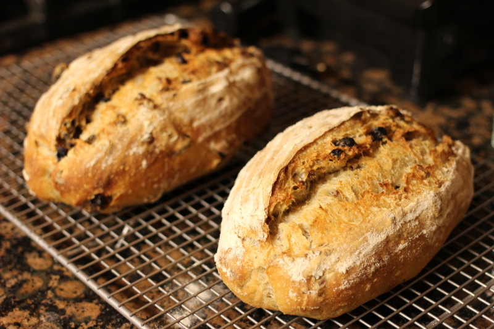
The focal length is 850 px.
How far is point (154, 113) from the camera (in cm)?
60.1
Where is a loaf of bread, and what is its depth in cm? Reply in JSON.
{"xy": [341, 211], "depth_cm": 51.6}
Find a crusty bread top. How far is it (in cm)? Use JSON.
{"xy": [144, 116], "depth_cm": 59.9}
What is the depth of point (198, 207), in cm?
61.7
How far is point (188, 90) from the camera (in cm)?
61.7
